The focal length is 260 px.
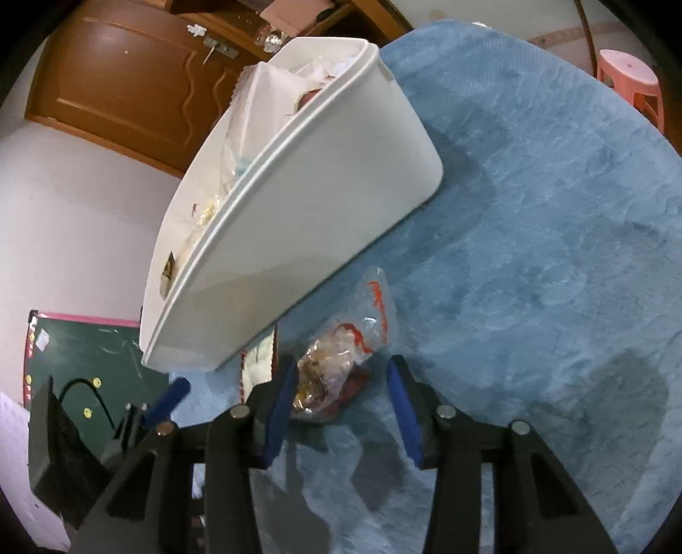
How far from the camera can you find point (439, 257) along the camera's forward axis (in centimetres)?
12.4

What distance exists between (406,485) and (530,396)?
0.242 feet

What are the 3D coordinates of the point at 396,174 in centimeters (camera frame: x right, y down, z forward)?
(2.6, -5.5, 11.0)

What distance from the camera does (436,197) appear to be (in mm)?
132

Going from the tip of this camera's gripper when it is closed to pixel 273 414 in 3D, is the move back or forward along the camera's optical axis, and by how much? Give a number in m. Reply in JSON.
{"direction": "back", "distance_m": 0.050}

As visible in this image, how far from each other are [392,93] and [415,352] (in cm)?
11.4

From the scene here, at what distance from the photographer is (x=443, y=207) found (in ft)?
0.421

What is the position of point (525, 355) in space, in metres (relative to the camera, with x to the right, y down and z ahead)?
(0.077, 0.026, 0.087)

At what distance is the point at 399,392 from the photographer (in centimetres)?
9.5

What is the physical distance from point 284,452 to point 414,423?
13.4 centimetres

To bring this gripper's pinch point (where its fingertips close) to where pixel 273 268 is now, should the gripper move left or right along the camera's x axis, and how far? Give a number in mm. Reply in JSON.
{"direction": "left", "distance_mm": 39}

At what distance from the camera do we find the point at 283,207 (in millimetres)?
107

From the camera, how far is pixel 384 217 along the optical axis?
13.5 cm

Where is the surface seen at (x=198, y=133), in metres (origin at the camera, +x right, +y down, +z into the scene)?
(-0.769, -0.865, 1.049)

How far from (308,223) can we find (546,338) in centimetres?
12.0

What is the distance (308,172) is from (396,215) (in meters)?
0.060

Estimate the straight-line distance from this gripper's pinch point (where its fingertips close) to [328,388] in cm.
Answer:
1.4

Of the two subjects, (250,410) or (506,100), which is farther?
(506,100)

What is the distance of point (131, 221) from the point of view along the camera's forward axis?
0.919 meters

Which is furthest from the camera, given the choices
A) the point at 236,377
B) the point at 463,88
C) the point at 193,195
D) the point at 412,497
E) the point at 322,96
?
the point at 193,195

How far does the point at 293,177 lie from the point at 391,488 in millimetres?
155

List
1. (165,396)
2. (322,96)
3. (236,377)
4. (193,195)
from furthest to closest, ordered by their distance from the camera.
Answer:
1. (193,195)
2. (236,377)
3. (165,396)
4. (322,96)

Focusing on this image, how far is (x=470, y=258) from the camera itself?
11.3 cm

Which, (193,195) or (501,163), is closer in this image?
(501,163)

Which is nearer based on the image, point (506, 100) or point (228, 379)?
point (506, 100)

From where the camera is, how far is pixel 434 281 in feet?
0.405

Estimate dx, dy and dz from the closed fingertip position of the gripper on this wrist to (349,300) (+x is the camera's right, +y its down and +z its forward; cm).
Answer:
(0.4, -3.3, 2.8)
